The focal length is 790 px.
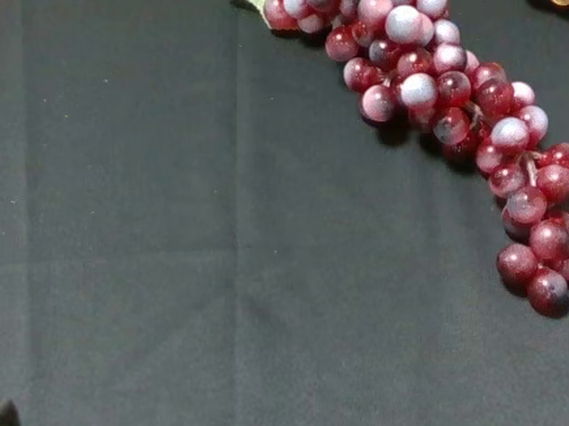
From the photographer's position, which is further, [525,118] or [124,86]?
[124,86]

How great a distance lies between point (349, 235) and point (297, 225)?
0.027 m

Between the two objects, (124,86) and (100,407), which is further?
(124,86)

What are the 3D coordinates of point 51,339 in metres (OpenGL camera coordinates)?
(-0.107, -0.058, -0.371)

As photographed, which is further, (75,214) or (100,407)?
(75,214)

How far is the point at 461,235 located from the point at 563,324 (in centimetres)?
6.5

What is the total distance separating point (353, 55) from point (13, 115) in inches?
7.46

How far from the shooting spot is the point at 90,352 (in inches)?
14.44

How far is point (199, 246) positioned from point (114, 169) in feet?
0.222

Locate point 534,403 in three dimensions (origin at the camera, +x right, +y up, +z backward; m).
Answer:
(0.111, -0.085, -0.348)

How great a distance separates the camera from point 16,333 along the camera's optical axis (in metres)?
0.373

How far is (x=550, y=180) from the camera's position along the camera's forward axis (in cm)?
37.6

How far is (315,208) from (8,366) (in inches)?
6.45

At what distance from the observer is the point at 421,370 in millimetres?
358

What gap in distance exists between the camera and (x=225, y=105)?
0.449 meters

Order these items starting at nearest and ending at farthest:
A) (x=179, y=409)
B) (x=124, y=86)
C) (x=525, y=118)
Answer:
(x=179, y=409), (x=525, y=118), (x=124, y=86)

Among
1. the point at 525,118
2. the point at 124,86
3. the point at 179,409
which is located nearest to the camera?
the point at 179,409

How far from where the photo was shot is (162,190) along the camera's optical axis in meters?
0.417

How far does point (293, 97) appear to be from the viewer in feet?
1.482

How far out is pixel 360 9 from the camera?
0.417 metres

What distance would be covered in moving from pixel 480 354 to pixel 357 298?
0.206ft

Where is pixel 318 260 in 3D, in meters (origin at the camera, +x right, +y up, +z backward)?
(0.017, -0.024, -0.391)

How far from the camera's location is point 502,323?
37.0cm
